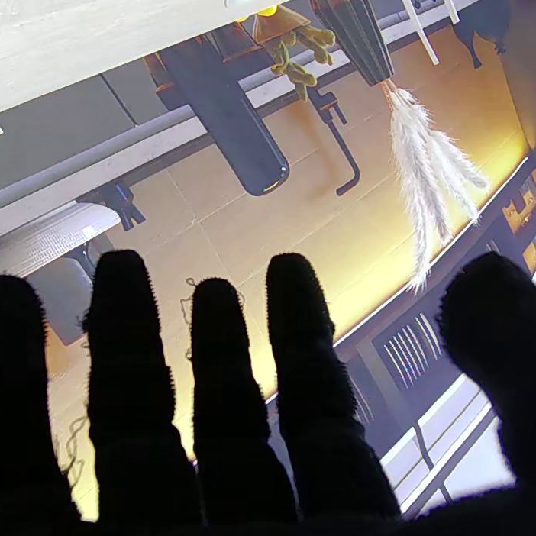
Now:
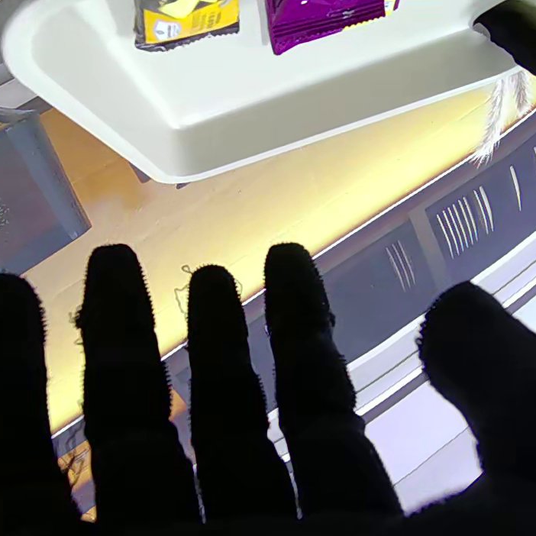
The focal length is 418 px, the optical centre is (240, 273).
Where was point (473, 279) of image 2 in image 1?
[430, 409]
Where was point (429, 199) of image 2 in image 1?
[374, 330]
